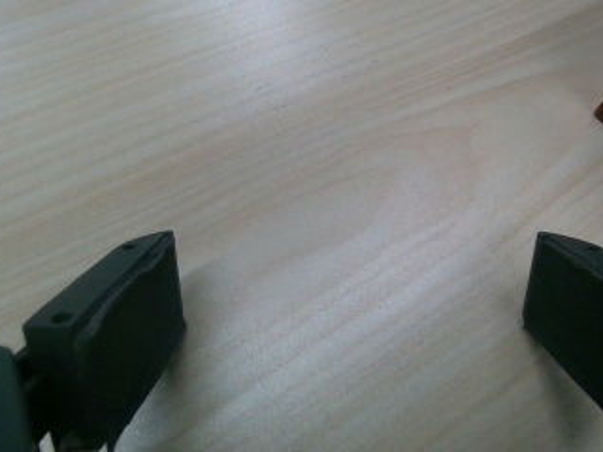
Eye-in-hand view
1. Along the camera's optical axis, how much farther is the spot at 343,42 than the spot at 193,251?
a) 2 cm b) 4 cm
b) 4 cm
2. I'd like to know the distance between the spot at 193,251 and the spot at 81,240.
a) 3 cm b) 6 cm
a) 3 cm
3. From the camera's point of view, is the spot at 479,294 more than 5 cm away?
a) No b) Yes
b) Yes
4. Along the viewing direction, how far away is the spot at 304,228?
a) 12 cm b) 21 cm
a) 12 cm
